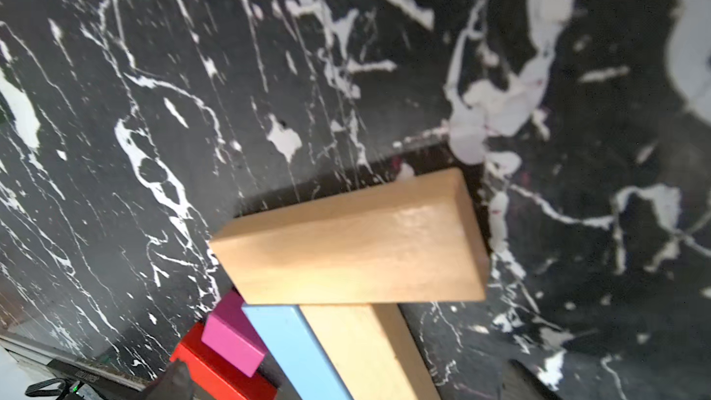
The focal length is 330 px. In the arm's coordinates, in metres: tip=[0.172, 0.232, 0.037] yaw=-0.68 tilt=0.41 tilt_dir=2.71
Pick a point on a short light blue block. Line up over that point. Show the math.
Short light blue block: at (281, 326)
Spot straight below the gripper: (367, 334)
Gap right in the image ≈ -0.034 m
Gap up in the image ≈ -0.015 m, after correcting for the viewing angle (in raw pixels, the point is above the landing spot)
Image right, in the arm's axes = (cos(yaw), sin(yaw)) = (cos(-0.68), sin(-0.68)) = (0.778, -0.629)
Image up, in the arm's axes = (-sin(yaw), cos(yaw)) = (0.629, 0.778)
Move = gap right × image right + gap up × image up = -0.034 × (0.778, -0.629) + (-0.015) × (0.629, 0.778) = (-0.036, 0.010) m
Target = tip + move = (0.172, 0.232) + (-0.036, 0.010) = (0.136, 0.242) m
Length of the move = √((-0.036)² + 0.010²) = 0.037 m
Already lined up (within 0.02 m)? 0.037 ≥ 0.02, so no
